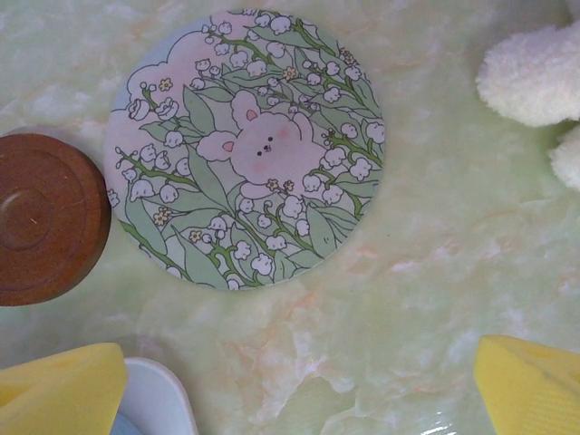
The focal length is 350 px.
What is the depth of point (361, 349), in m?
0.20
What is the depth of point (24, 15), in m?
0.25
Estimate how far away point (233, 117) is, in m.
0.22
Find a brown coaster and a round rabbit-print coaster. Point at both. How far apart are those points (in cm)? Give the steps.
Brown coaster: pixel (55, 208), depth ≈ 21.9 cm
Round rabbit-print coaster: pixel (245, 149), depth ≈ 22.1 cm
Offset across the image ≈ 12.5 cm
Depth offset = 22.1 - 21.9 = 0.2 cm
Straight-line distance = √(offset across the image² + depth offset²) = √(12.5² + 0.2²) = 12.5 cm
